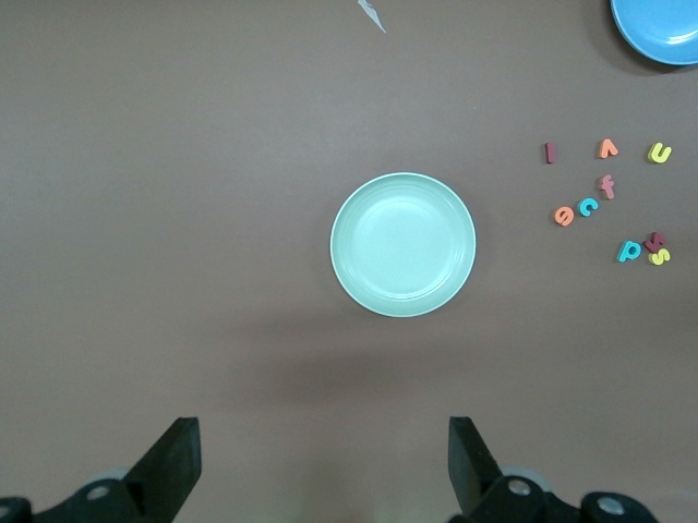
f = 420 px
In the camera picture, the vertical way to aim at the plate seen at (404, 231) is up.
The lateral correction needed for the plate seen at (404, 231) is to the right.
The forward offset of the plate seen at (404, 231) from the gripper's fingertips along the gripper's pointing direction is 43 centimeters.
